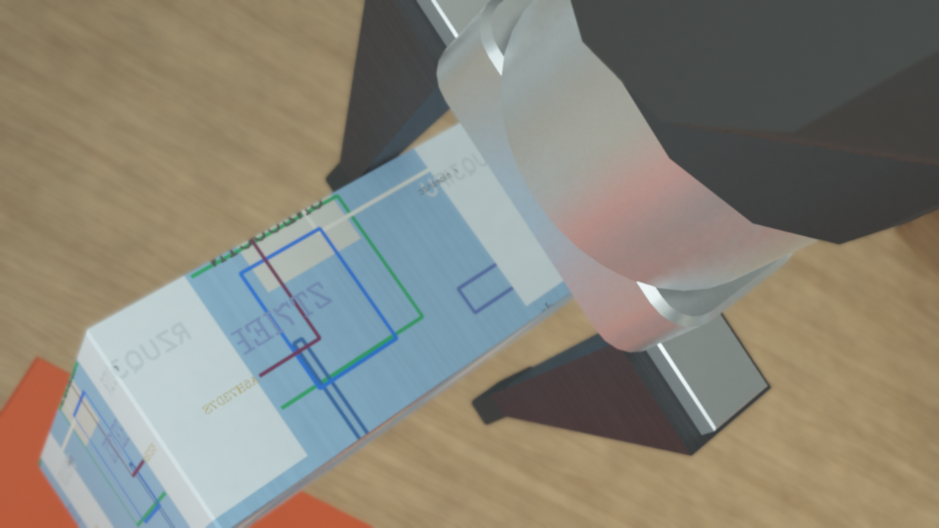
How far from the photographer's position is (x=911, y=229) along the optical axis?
2.528 meters

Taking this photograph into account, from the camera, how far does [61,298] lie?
1.628 m

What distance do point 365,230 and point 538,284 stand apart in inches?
2.11

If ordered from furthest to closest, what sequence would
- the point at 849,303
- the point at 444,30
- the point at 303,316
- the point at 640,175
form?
the point at 849,303
the point at 303,316
the point at 444,30
the point at 640,175

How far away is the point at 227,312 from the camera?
323 millimetres

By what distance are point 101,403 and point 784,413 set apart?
190.2cm

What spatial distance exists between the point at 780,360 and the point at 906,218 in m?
2.022

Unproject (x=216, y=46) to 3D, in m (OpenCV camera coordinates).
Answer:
(-0.399, -0.344, 1.972)

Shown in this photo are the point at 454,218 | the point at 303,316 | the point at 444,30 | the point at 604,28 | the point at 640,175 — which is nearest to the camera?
the point at 604,28

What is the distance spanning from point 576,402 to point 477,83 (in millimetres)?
95

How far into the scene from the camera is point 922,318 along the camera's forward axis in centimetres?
241.3

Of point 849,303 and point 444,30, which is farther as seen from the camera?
point 849,303

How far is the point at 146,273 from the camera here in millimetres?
1703

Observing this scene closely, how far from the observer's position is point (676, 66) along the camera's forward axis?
15.5cm

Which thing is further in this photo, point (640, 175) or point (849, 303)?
point (849, 303)

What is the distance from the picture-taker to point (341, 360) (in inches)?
12.99

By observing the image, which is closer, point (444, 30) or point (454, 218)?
point (444, 30)

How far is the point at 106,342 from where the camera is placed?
0.308 meters

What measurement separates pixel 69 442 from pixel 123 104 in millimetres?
1532

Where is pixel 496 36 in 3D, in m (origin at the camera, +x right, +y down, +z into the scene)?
(0.006, -0.047, 0.259)

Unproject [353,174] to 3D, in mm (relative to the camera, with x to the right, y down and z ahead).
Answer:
(-34, -26, 360)

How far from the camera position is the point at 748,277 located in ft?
0.881

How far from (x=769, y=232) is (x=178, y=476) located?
0.161m
